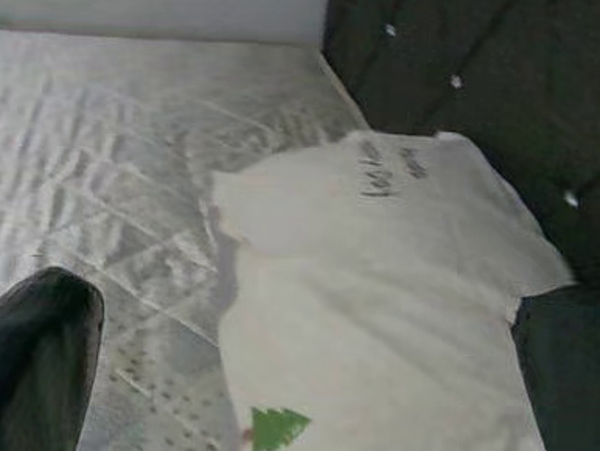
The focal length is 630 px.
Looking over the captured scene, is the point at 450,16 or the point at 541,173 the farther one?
the point at 450,16

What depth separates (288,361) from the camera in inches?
17.69

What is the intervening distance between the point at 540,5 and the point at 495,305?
1.157 ft

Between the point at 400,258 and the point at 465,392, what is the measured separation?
132 mm

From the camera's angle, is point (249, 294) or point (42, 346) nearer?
point (42, 346)

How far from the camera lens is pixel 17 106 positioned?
1.027m

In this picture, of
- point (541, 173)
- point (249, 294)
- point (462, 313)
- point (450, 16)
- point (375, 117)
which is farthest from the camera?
point (375, 117)

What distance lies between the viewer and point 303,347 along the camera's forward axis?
1.481 feet

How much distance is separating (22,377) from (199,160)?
897mm

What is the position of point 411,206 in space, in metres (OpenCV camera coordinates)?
(0.097, -0.016, 0.562)

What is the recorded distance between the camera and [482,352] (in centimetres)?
42.1

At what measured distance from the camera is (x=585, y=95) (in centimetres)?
58.7

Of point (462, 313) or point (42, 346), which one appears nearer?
point (42, 346)

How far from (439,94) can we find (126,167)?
17.49 inches

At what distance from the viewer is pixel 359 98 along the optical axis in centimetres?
118.2

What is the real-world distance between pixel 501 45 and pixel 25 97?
0.762 m

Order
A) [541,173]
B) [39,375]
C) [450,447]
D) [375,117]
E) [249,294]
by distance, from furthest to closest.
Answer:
[375,117] > [541,173] > [249,294] > [450,447] > [39,375]

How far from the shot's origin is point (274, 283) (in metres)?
0.518

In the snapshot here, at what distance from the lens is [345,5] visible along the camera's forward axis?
4.214 ft

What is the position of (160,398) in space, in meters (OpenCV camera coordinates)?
(-0.125, 0.158, 0.557)

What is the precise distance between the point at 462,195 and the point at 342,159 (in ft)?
0.436

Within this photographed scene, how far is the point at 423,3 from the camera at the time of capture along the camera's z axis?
36.31 inches

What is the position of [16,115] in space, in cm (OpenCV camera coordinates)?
(-45.2, -17.5, 99.9)
